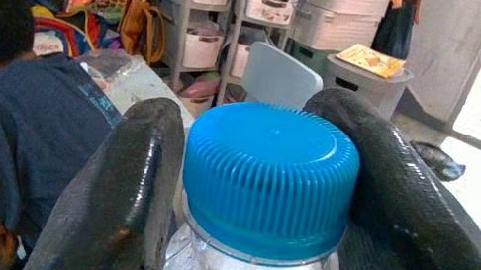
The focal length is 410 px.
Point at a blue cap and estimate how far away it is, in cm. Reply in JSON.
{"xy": [271, 175], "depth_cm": 6.6}
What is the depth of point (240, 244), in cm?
6.9
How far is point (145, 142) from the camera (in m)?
0.07
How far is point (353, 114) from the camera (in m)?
0.08
